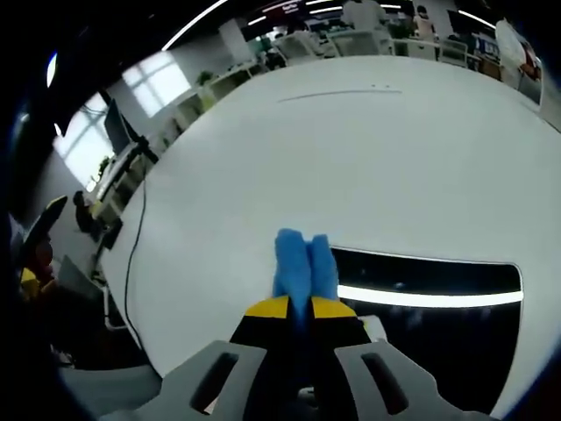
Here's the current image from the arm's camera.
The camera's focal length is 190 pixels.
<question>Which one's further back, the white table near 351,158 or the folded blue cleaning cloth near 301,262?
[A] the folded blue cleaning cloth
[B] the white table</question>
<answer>[B] the white table</answer>
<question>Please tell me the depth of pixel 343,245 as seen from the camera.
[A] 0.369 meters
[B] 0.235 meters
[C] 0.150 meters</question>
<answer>[C] 0.150 meters</answer>
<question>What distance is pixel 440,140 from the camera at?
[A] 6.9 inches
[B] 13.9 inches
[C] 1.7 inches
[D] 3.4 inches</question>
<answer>[A] 6.9 inches</answer>
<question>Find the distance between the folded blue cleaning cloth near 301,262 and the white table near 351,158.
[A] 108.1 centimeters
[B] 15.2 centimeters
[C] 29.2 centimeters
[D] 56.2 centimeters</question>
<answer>[B] 15.2 centimeters</answer>
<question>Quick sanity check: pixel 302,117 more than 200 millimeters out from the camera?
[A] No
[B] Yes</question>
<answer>[B] Yes</answer>
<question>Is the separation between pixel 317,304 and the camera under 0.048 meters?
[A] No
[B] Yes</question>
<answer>[A] No</answer>
